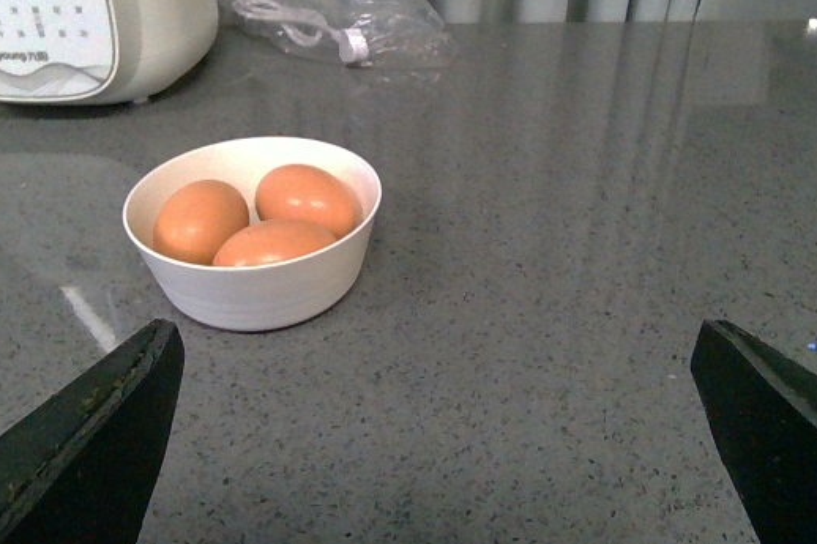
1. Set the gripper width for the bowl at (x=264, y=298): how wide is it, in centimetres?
10.4
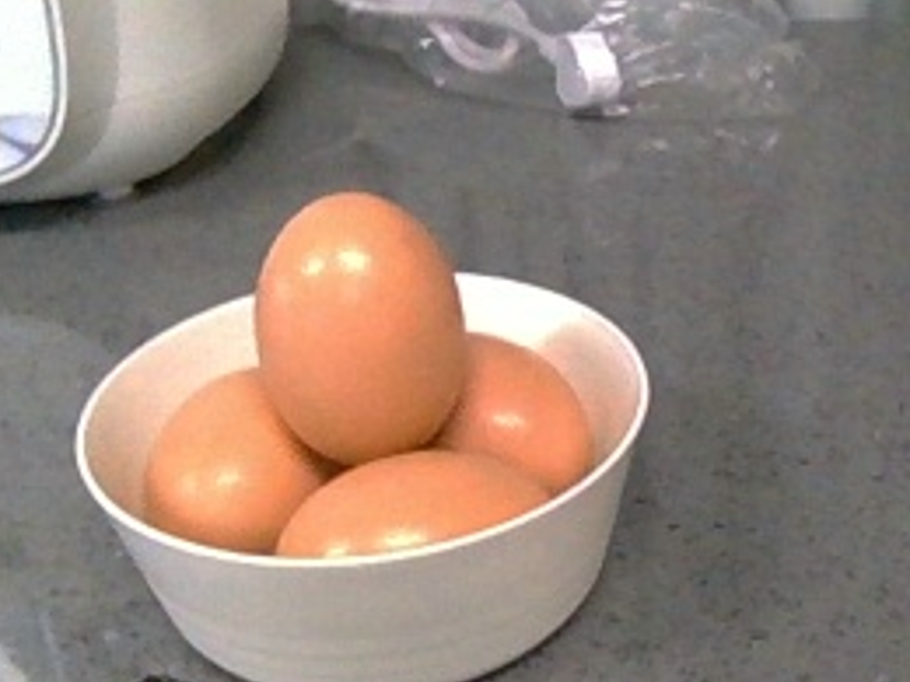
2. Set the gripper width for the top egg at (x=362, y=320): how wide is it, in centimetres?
4.0
